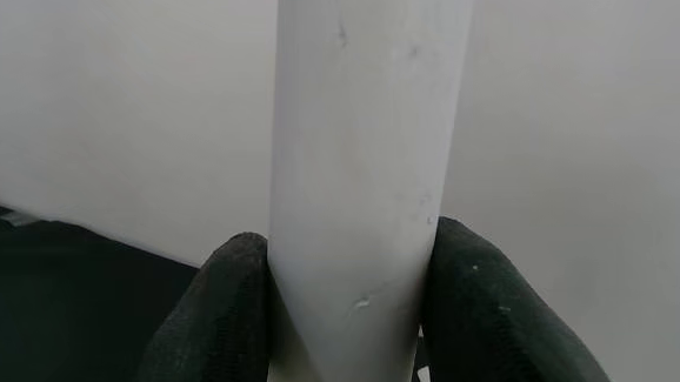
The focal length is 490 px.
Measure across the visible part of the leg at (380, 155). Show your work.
Actual size ≈ 2.8 cm
Edges: (272, 151), (448, 159)
Size in the image = √((448 - 272)² + (159 - 151)²) = 176 px
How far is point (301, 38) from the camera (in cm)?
7.0
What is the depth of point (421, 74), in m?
0.068
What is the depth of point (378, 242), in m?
0.073
